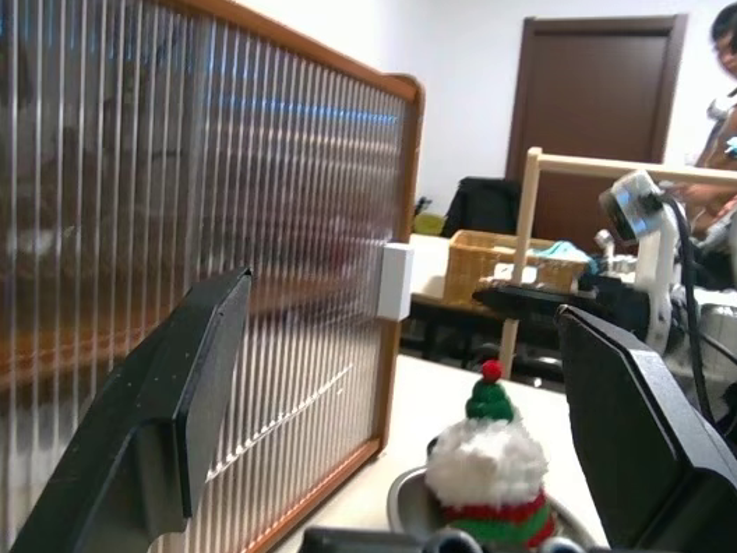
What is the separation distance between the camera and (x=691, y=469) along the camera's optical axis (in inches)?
2.74

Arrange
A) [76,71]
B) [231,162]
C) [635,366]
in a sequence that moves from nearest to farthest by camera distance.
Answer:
[635,366] < [76,71] < [231,162]

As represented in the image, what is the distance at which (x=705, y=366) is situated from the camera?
375 mm

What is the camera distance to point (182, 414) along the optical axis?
0.227ft

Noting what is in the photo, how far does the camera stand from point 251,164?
0.268 m

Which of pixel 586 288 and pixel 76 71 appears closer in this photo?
pixel 76 71

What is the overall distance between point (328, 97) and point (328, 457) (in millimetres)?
251

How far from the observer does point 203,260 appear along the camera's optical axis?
0.818 ft

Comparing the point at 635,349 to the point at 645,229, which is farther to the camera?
the point at 645,229

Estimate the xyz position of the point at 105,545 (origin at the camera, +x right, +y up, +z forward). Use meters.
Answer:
(-0.030, -0.031, 0.063)

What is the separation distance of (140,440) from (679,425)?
0.071 meters

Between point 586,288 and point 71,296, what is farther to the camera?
point 586,288

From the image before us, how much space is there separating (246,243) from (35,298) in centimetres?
10.5

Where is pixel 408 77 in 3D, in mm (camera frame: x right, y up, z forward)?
(30, 149, 404)

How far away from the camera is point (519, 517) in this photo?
0.327 metres

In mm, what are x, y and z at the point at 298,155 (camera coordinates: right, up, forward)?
(-39, 67, 300)

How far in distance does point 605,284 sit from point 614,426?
0.992 ft

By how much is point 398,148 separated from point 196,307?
341 mm

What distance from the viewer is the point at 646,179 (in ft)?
1.184

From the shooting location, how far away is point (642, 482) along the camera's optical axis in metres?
0.078

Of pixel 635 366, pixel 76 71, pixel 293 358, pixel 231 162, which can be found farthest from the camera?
pixel 293 358

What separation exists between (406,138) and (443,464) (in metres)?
0.237

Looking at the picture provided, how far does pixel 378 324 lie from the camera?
435 millimetres
